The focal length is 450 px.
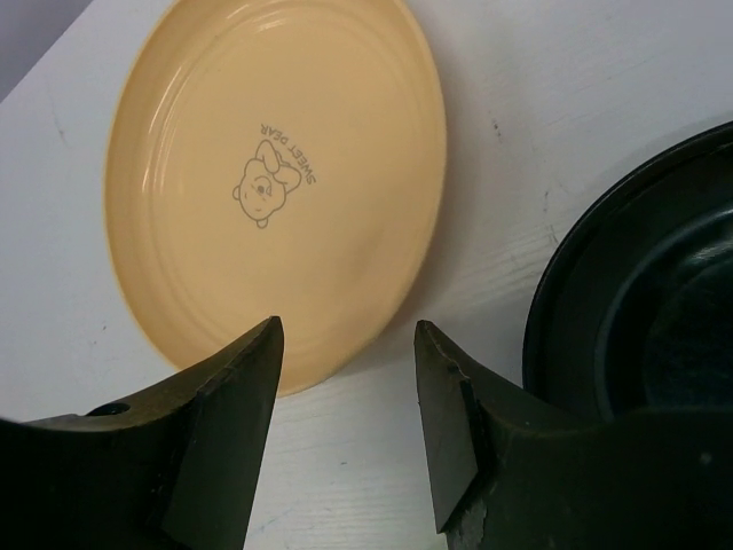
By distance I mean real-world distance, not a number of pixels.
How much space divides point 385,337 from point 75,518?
14.7 centimetres

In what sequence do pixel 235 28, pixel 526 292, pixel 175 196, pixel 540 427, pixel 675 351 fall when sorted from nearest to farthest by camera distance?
pixel 540 427 < pixel 675 351 < pixel 526 292 < pixel 235 28 < pixel 175 196

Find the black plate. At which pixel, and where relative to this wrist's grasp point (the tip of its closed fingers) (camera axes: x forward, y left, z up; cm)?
(641, 298), offset (-1.0, -9.3, 1.1)

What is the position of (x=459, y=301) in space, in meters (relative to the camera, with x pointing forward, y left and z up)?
(0.175, -0.036, -0.008)

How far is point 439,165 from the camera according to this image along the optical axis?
0.175m

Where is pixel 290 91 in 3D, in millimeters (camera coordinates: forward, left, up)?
(215, 37, 92)

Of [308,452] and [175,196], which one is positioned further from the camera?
[175,196]

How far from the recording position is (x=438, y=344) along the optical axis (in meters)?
0.117

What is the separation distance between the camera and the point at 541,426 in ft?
0.211

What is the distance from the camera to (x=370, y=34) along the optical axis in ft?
0.636

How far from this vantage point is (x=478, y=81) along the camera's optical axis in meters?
0.171

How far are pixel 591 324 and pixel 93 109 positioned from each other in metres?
0.323

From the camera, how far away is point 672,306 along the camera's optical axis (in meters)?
0.136

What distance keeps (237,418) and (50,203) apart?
313 mm

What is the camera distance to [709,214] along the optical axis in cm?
12.9

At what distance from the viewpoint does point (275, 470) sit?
0.221 meters

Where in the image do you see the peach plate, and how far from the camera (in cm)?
(276, 183), 21.9 cm

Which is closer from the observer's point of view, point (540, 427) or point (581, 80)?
point (540, 427)

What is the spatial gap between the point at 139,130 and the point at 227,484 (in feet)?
0.738
